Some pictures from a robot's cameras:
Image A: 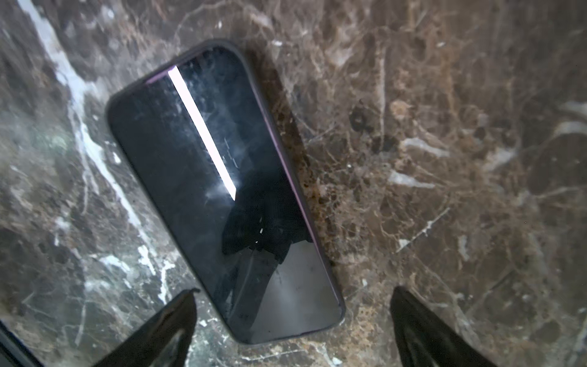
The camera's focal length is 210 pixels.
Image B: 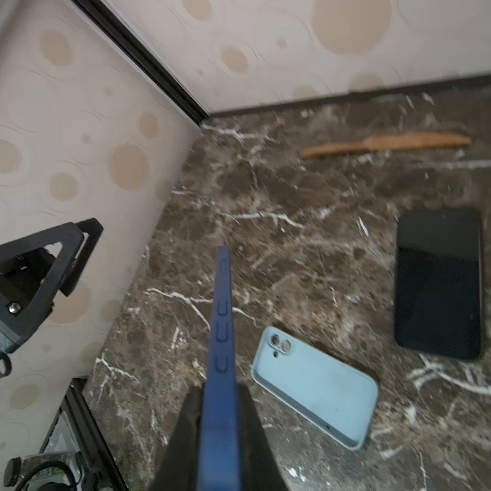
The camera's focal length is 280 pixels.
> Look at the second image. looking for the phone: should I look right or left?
right
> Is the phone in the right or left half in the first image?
left
